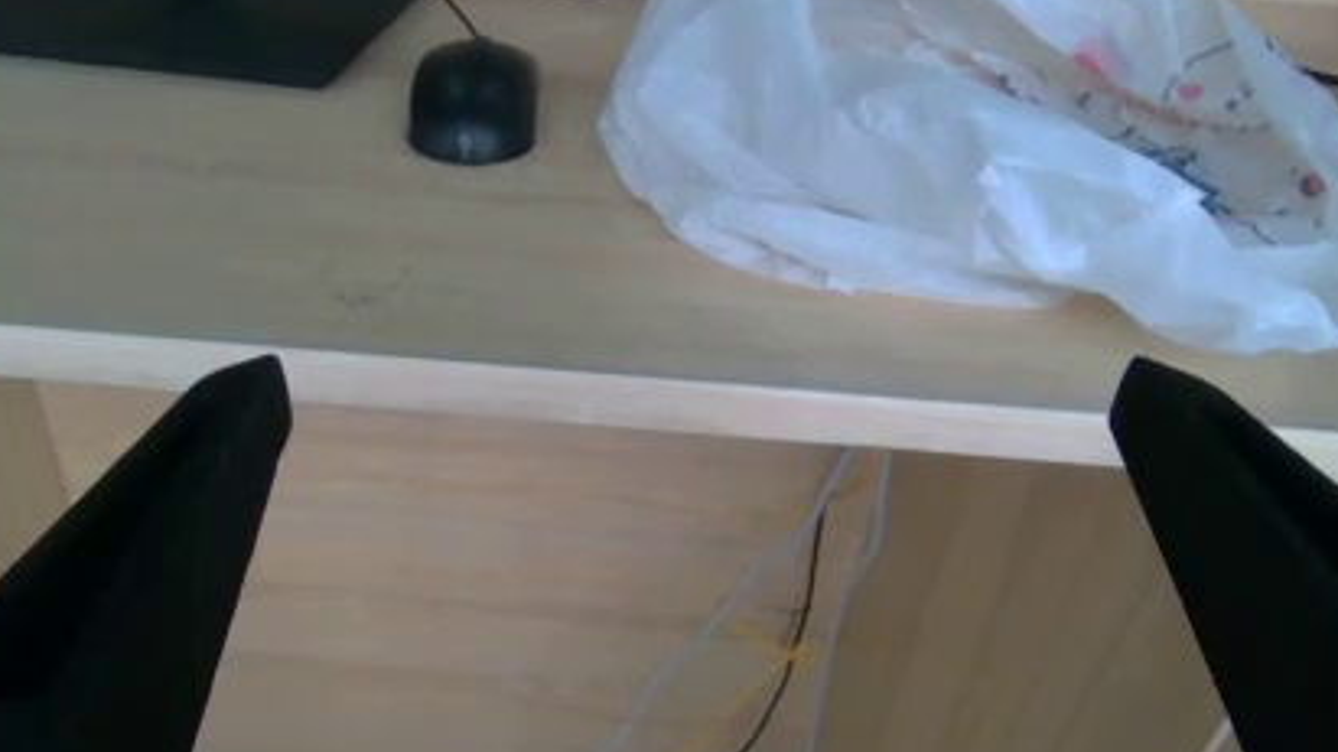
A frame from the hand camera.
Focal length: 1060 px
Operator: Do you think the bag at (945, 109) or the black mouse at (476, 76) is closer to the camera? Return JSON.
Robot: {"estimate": "bag"}
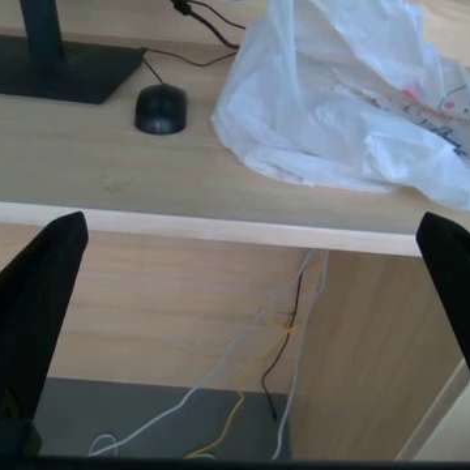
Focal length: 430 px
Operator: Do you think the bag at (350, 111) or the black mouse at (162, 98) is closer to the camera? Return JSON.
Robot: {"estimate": "bag"}
